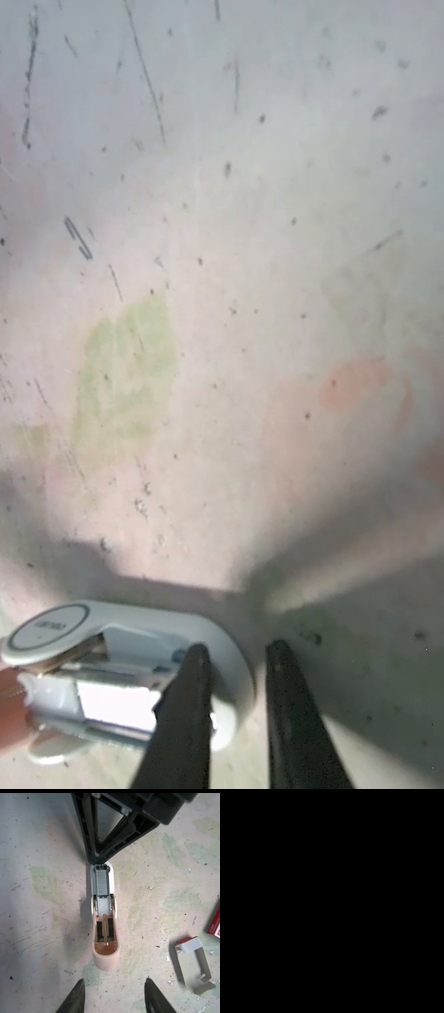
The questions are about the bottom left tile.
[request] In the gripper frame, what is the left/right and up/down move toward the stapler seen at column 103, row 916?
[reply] left by 0.009 metres, up by 0.028 metres
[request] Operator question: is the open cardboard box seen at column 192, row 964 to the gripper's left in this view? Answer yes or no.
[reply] no
